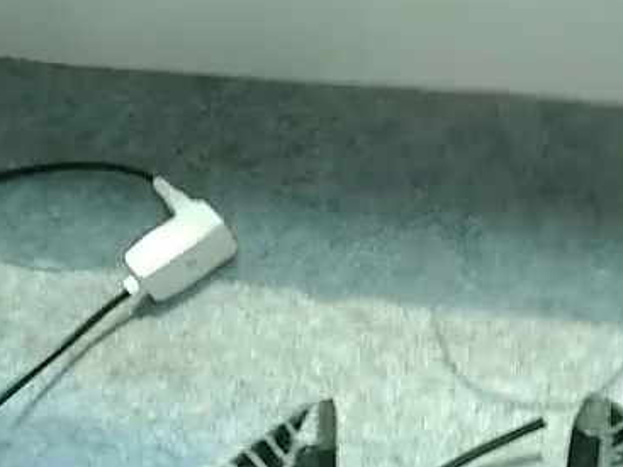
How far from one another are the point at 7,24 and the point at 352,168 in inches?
9.12

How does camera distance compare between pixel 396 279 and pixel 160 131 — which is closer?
pixel 396 279

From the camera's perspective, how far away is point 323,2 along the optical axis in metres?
0.404

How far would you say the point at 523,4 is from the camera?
372mm

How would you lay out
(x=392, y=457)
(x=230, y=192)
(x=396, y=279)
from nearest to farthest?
(x=392, y=457) → (x=396, y=279) → (x=230, y=192)

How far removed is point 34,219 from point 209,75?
128 millimetres

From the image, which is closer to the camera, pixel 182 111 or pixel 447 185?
pixel 447 185

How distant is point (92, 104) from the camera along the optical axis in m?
0.466

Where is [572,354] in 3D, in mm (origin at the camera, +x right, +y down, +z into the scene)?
(116, 54, 330)

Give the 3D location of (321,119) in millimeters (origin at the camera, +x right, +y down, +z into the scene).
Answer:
(6, -63, 431)

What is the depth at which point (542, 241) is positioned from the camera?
364mm

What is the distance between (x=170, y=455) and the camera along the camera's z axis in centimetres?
33.7

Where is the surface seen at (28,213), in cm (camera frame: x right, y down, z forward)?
(-14.9, -1.0, 42.7)

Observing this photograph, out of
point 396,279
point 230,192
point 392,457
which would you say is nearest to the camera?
point 392,457

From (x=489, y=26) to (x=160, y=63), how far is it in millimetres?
198

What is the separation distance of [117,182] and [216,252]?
0.275 feet

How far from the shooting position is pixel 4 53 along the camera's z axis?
506 millimetres

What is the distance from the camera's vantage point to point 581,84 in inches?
15.84

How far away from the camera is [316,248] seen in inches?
15.11

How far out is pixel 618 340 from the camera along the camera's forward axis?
330mm

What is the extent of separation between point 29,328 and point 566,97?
301 millimetres

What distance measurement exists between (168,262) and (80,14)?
0.588 ft

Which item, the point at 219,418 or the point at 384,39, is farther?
the point at 384,39
